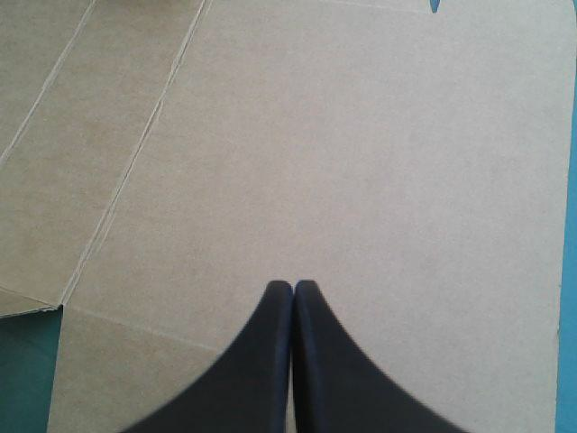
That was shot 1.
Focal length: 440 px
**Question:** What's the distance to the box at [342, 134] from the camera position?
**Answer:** 30.3 centimeters

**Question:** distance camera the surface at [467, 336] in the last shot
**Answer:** 24.6 centimeters

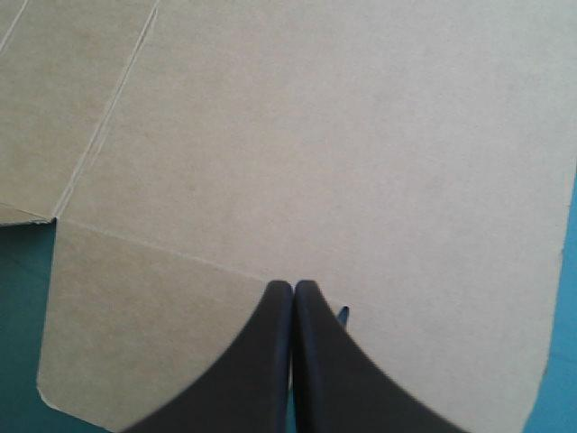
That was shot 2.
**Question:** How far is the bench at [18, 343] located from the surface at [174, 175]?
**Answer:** 12.4 centimeters

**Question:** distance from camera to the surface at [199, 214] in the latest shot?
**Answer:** 25.9 centimeters

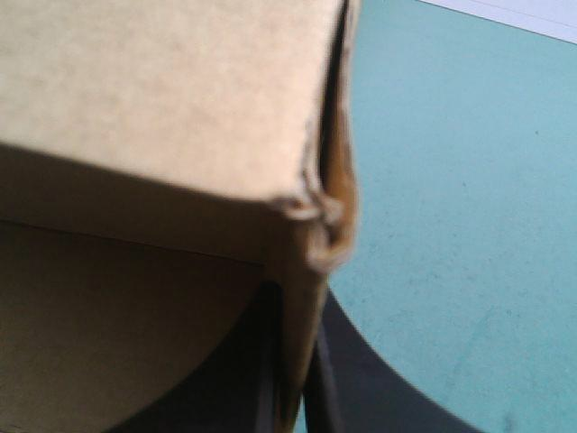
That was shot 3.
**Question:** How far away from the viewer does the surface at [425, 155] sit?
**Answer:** 31.8 centimeters

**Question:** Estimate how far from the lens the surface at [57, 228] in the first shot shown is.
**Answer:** 29.4 centimeters

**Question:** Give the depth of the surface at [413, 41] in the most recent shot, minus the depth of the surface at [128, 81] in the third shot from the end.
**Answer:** 5.9 centimeters

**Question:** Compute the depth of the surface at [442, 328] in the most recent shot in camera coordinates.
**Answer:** 24.4 centimeters

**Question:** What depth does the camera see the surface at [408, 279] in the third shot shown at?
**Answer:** 26.0 centimeters

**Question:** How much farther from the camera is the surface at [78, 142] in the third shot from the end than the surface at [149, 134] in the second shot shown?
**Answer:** 4.3 centimeters

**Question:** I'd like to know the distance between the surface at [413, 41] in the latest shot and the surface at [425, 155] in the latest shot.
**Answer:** 13.4 centimeters

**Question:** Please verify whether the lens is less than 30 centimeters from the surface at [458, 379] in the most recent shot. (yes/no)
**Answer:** yes

